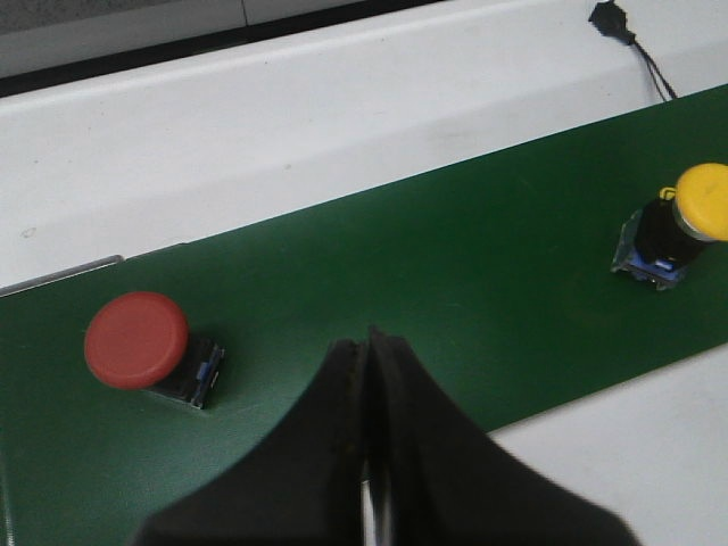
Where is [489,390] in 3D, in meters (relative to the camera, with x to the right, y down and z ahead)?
(0.064, 0.073, 0.285)

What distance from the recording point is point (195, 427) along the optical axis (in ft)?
0.90

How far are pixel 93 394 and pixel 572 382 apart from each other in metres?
0.24

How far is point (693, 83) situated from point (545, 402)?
31.1 cm

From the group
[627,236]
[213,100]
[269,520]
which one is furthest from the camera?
[213,100]

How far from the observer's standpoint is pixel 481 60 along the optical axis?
44.7 centimetres

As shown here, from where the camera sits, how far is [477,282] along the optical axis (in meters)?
0.31

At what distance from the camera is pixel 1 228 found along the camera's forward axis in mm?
379

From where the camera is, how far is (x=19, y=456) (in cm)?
26.6

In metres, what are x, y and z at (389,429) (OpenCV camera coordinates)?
(0.004, 0.029, 0.088)

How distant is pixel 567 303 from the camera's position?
0.30 meters

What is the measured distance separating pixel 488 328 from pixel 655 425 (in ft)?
0.46

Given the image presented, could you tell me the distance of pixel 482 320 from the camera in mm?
298

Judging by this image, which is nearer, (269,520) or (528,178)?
(269,520)

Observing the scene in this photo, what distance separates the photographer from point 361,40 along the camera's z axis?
452mm

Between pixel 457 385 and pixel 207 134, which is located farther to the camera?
pixel 207 134

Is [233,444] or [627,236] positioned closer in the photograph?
[233,444]

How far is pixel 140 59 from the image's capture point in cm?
43.5

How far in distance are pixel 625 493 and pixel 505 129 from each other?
256 mm

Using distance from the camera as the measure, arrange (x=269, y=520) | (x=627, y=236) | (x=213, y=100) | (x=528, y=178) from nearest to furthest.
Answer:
(x=269, y=520) → (x=627, y=236) → (x=528, y=178) → (x=213, y=100)

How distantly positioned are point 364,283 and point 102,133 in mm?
241

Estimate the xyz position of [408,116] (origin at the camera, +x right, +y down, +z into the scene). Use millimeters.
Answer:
(34, -100, 425)

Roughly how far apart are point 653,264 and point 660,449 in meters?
0.13
